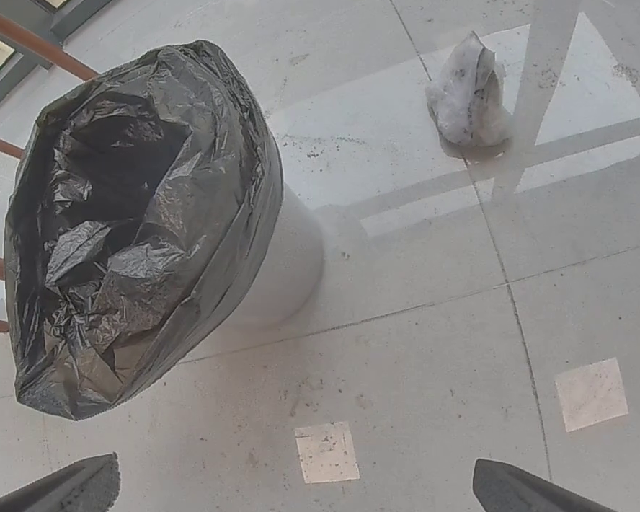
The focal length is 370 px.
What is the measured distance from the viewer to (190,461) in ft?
1.480

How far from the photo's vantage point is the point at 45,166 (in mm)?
293

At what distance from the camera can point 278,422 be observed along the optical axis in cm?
42.4

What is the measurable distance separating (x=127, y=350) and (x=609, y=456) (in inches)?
17.79

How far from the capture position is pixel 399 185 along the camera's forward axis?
0.439 m

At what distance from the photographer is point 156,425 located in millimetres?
480

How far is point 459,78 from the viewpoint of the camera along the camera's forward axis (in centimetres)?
37.9

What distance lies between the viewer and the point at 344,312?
1.405 feet

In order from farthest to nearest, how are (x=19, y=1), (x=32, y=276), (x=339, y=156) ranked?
(x=19, y=1), (x=339, y=156), (x=32, y=276)

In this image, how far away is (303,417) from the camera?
1.365 feet

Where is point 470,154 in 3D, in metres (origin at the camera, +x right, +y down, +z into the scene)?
(0.176, -0.119, 0.418)

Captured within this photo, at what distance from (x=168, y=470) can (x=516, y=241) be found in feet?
1.781

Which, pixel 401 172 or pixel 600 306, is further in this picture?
pixel 401 172

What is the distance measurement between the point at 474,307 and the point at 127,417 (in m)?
0.516

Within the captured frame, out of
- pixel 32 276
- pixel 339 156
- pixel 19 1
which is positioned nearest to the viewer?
pixel 32 276

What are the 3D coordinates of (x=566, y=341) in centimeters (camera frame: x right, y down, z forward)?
(25.6, 8.4, 34.0)

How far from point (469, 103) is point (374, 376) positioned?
0.313m

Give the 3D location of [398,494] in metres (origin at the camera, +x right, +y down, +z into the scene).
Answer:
(0.089, 0.259, 0.360)

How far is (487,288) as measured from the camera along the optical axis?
38.1 cm

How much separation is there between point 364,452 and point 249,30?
2.162ft

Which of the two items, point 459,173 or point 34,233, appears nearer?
point 34,233

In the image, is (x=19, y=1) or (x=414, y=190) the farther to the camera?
(x=19, y=1)

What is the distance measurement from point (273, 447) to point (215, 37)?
26.43 inches
